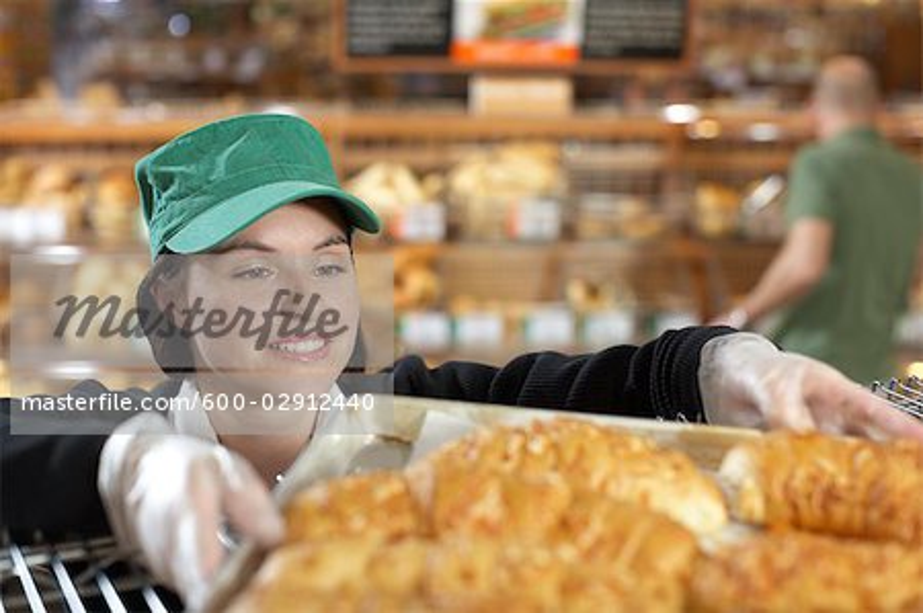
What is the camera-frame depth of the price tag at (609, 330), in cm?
453.5
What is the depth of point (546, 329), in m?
4.531
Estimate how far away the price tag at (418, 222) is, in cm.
441.0
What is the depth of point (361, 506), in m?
1.001
